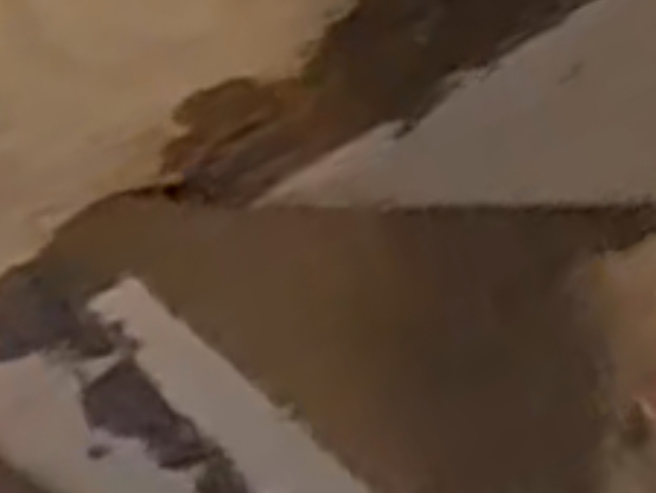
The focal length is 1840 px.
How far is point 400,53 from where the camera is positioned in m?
0.626

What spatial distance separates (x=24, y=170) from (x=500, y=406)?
15.7 centimetres

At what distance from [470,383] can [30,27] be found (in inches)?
6.08

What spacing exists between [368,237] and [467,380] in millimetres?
50

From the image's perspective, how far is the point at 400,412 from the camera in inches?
21.15

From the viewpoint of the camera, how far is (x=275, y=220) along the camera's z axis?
0.549 meters

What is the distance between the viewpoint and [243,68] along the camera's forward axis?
1.891ft

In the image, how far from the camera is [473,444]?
52.7 cm

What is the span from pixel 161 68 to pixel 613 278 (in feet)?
0.485

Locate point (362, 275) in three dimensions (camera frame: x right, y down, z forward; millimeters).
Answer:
(10, 8, 534)

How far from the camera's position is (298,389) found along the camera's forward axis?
1.832ft

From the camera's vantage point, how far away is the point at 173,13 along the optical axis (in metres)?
0.535

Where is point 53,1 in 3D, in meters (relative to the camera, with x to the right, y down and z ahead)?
(-0.070, -0.064, 0.492)

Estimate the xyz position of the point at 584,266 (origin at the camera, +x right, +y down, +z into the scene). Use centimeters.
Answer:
(7.3, 0.6, 52.2)

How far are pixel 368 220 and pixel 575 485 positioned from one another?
0.314 ft

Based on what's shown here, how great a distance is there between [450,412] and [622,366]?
0.167 ft

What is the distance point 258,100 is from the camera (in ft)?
1.987

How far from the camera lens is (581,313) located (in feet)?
1.711
